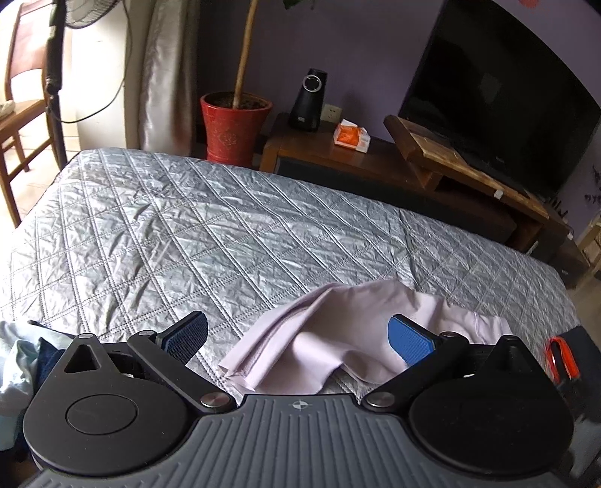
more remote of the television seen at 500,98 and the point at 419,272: the television seen at 500,98
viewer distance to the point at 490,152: 0.953 metres
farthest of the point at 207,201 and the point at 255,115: the point at 255,115
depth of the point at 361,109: 1.179 metres
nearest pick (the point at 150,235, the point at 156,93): the point at 150,235
